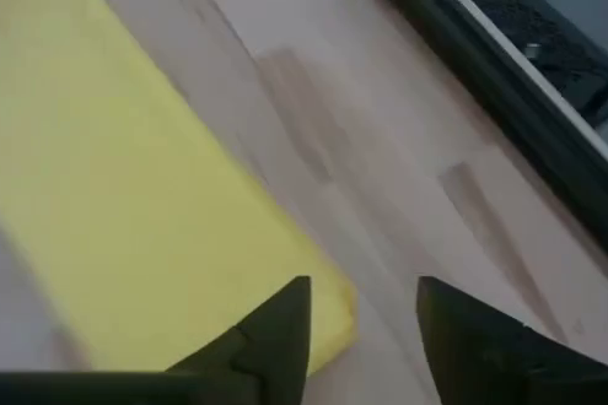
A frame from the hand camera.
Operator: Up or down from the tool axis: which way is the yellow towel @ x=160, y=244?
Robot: down
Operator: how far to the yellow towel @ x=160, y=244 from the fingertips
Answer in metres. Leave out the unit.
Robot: 0.126
